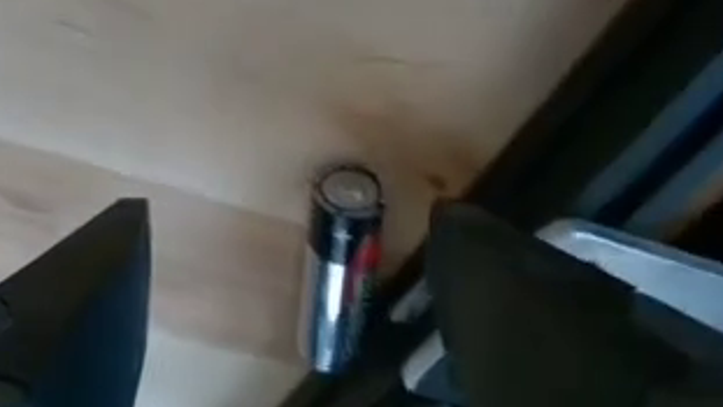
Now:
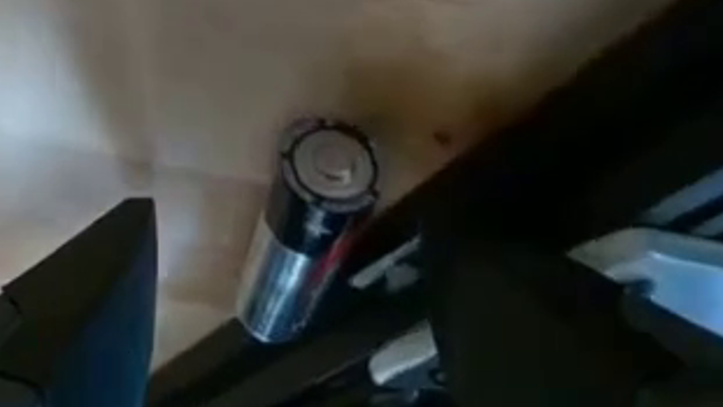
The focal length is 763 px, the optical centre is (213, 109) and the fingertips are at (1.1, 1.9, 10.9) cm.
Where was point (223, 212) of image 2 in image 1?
[283, 256]
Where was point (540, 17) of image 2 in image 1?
[481, 77]
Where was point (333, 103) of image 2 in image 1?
[345, 149]
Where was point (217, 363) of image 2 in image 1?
out of view
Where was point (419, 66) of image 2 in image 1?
[402, 118]
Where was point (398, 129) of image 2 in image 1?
[398, 169]
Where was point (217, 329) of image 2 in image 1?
[298, 386]
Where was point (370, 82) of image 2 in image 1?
[368, 130]
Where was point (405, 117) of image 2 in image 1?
[401, 160]
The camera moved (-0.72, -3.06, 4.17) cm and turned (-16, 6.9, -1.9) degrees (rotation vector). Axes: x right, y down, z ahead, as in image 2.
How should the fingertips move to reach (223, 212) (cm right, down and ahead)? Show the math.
In image 1: (283, 256)
Lens distortion: small
Corrected for the turn = (283, 256) rotated by (16, -6.9, 1.9) degrees = (189, 41)
Shift in y = 41 - 212 = -171 px
Pixels from centre = 41 - 109 = -68 px
Depth = (focal length * move down - pixels from centre * move ahead) / shift = (763 * (-3.06) - (-68) * 4.17) / (-171) = (-2334.78 - (-283.56)) / (-171) = -2051.22 / (-171) = 12.0 cm
Right of the camera = (x - centre x) * depth / focal length = (223 - 213) * 12.0 / 763 = 0.2 cm
Down from the camera = (y - centre y) * depth / focal length = (212 - 109) * 12.0 / 763 = 1.6 cm
Offset = (right, down, depth) - fingertips = (0.2, 1.6, 12.0) - (1.1, 1.9, 10.9) = (-0.9, -0.3, 1.1) cm
Between the fingers? maybe
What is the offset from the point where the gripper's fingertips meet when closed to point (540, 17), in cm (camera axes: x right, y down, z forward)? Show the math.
In image 1: (481, 77)
Lens distortion: small
Corrected for the turn = (481, 77) rotated by (16, -6.9, 1.9) degrees = (396, -132)
Shift in y = -132 - 17 = -149 px
Pixels from centre = -132 - 109 = -241 px
Depth = (focal length * move down - pixels from centre * move ahead) / shift = (763 * (-3.06) - (-241) * 4.17) / (-149) = (-2334.78 - (-1004.97)) / (-149) = -1329.81 / (-149) = 8.9 cm
Right of the camera = (x - centre x) * depth / focal length = (540 - 213) * 8.9 / 763 = 3.8 cm
Down from the camera = (y - centre y) * depth / focal length = (17 - 109) * 8.9 / 763 = -1.1 cm
Offset = (right, down, depth) - fingertips = (3.8, -1.1, 8.9) - (1.1, 1.9, 10.9) = (2.7, -3.0, -2.0) cm
Between the fingers? no
